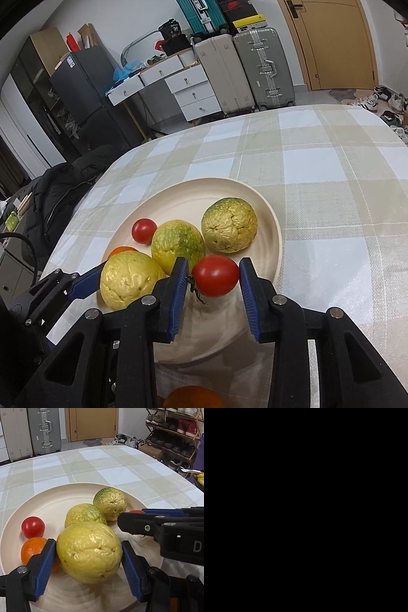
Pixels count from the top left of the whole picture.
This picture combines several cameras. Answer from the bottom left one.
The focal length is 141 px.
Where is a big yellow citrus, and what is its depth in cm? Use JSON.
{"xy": [89, 551], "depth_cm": 8.7}
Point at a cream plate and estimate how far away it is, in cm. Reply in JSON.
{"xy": [18, 523], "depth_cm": 21.0}
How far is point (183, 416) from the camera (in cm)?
114.3
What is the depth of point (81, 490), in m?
0.27
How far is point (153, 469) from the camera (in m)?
0.40
